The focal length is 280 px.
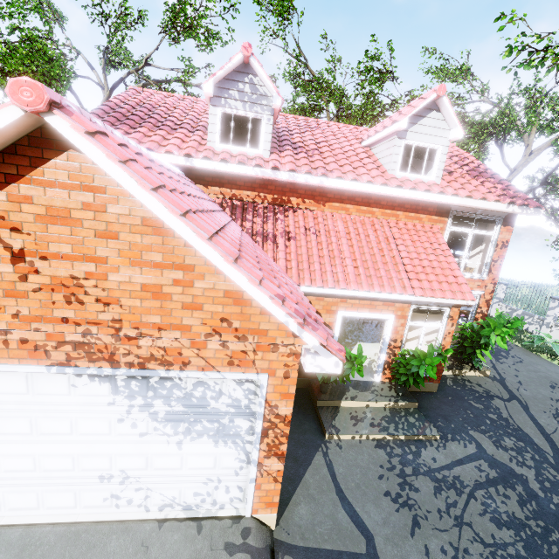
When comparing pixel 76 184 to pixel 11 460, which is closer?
pixel 76 184

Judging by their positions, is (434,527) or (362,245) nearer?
(434,527)

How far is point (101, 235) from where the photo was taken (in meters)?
3.24

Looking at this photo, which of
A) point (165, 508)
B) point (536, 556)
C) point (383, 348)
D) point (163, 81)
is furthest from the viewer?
point (163, 81)

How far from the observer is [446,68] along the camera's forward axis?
19766 millimetres

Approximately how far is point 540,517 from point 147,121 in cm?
1402

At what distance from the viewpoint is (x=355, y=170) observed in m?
9.37

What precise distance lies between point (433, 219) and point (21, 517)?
1240 cm

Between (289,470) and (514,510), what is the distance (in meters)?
4.46

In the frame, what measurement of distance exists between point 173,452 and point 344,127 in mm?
13818

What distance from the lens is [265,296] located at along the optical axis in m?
3.35

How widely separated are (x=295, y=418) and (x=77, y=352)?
5.49 m

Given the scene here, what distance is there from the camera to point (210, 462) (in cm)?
430

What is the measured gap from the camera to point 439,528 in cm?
499

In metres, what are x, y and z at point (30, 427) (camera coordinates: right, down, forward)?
(-3.39, 2.01, 3.80)

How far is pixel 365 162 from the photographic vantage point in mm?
10023

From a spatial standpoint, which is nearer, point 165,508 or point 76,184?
point 76,184

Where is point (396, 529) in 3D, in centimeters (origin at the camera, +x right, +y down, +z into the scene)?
(204, 437, 488)

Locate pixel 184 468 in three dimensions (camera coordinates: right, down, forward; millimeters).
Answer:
(-1446, 2886, 4266)

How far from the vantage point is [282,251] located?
8.02 metres

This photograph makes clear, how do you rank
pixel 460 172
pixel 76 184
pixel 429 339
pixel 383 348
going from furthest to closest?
pixel 460 172
pixel 429 339
pixel 383 348
pixel 76 184

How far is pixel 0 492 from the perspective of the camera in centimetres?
397

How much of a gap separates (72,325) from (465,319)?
1317 cm
